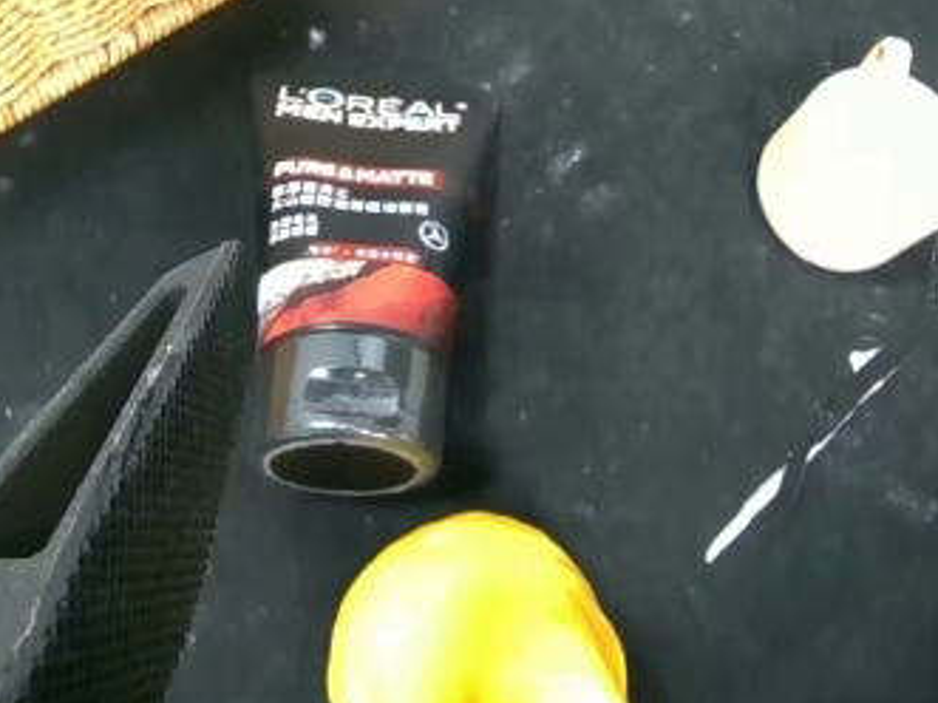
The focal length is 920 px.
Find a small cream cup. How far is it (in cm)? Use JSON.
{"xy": [860, 165], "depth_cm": 27.4}
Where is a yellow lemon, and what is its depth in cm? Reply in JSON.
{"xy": [474, 653], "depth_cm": 18.7}
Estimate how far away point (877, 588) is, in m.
0.272
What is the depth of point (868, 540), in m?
0.276
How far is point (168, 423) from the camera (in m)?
0.089
